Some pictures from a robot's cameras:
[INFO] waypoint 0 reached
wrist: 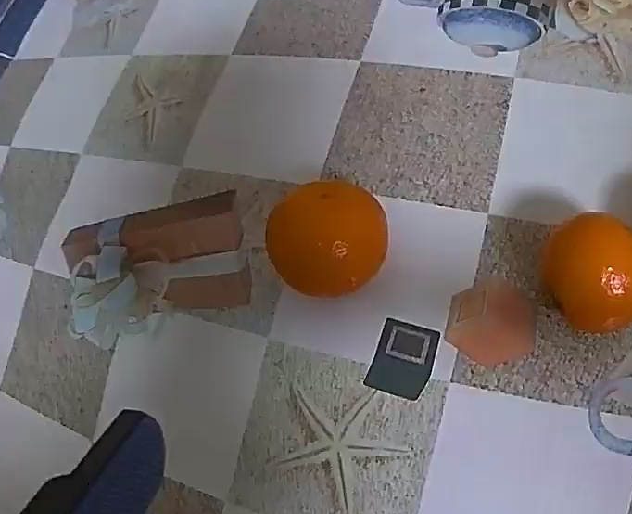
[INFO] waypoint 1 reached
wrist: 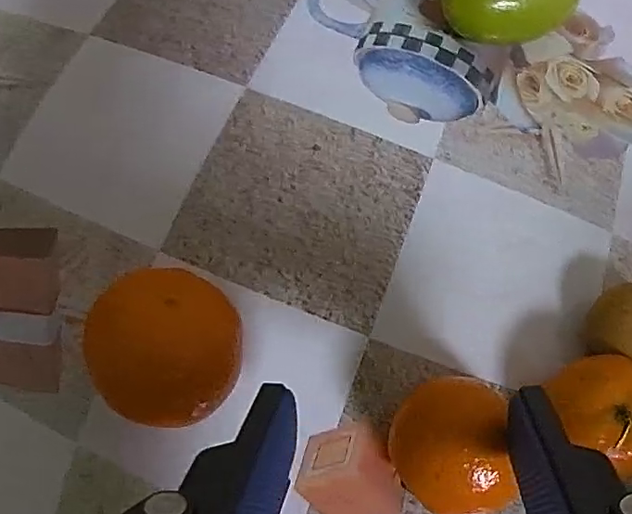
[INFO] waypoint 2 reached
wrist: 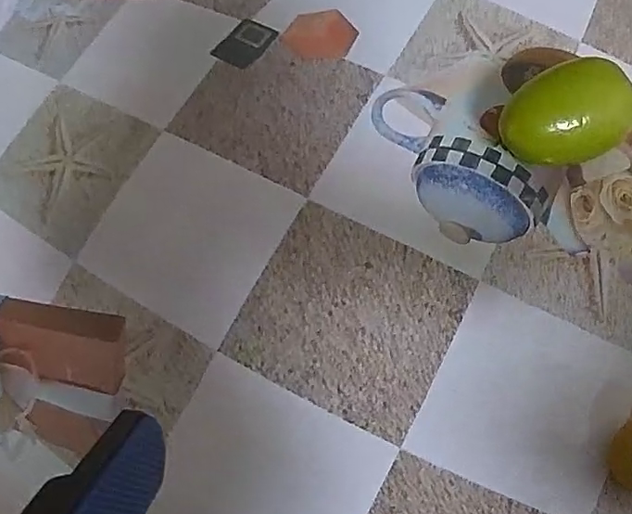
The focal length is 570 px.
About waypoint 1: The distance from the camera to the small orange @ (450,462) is 11.8cm.
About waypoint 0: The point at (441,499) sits 16.8cm from the camera.
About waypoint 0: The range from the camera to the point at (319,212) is 17.8cm.
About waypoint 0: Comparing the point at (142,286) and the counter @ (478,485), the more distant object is the point at (142,286).
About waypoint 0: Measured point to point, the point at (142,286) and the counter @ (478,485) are 15.2cm apart.
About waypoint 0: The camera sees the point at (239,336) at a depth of 20.9cm.
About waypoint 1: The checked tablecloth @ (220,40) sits 18.9cm from the camera.
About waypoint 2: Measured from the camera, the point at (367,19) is 22.9cm away.
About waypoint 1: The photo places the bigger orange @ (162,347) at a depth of 12.6cm.
